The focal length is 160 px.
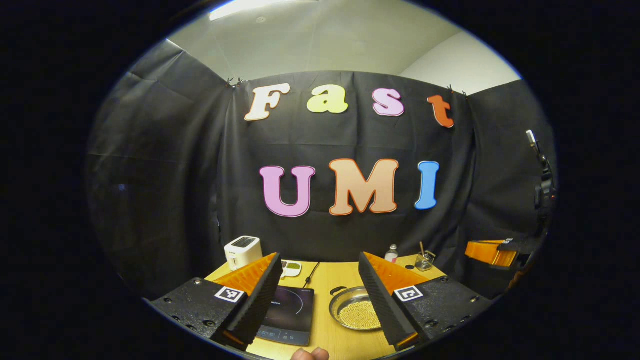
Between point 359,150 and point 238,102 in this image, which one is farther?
point 238,102

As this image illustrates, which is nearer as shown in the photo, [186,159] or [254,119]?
[186,159]

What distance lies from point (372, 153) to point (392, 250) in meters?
0.519

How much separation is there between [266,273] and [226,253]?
2.207 feet

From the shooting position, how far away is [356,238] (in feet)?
2.468

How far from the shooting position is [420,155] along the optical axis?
0.698 metres

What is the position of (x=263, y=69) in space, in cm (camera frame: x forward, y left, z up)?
(106.7, 53.7, 121.1)

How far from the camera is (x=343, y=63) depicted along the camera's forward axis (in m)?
1.096

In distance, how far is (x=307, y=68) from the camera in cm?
104.6

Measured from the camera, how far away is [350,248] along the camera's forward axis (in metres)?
0.757

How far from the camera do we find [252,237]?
765 millimetres

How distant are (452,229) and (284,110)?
1.265 metres

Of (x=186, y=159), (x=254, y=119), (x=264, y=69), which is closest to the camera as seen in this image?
(x=186, y=159)

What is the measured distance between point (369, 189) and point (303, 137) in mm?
437

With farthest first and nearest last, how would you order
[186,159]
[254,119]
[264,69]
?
[264,69] > [254,119] > [186,159]

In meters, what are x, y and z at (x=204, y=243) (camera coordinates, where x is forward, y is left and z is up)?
(0.723, 0.708, -0.422)

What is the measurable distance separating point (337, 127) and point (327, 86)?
0.317m

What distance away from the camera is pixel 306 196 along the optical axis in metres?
0.770

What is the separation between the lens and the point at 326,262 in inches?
30.23

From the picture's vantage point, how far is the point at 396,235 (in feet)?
2.393

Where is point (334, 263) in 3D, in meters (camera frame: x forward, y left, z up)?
(0.748, -0.074, -0.486)

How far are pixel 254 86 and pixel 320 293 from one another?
1.384 meters

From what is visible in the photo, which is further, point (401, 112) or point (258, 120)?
point (258, 120)
